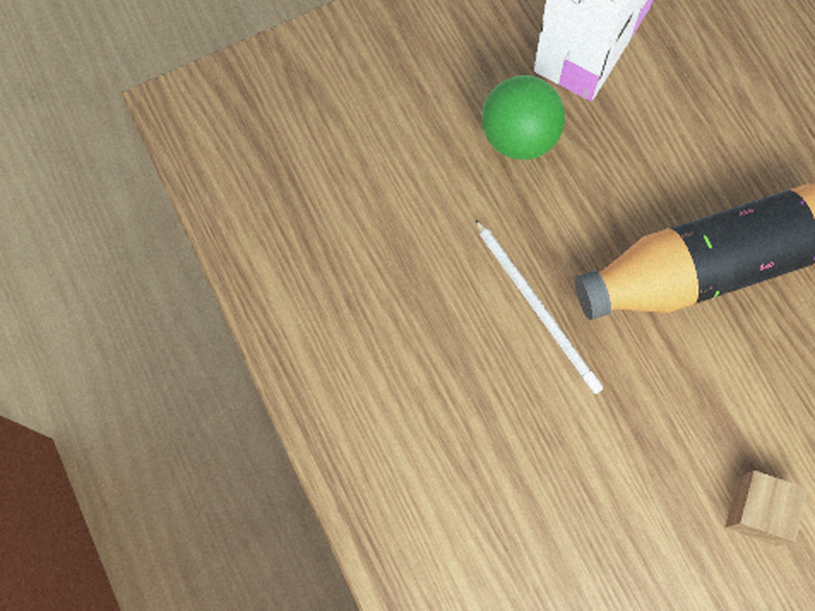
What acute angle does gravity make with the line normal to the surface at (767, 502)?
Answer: Roughly 0°.
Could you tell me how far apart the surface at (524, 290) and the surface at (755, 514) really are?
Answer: Roughly 202 mm.
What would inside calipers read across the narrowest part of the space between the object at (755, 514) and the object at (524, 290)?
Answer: Roughly 102 mm.
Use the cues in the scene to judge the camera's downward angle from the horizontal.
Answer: Roughly 73°.
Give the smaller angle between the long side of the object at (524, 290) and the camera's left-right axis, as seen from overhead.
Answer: Roughly 57°.
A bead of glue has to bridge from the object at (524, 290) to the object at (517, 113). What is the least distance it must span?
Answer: Roughly 48 mm.
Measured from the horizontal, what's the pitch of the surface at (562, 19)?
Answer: Roughly 90°.
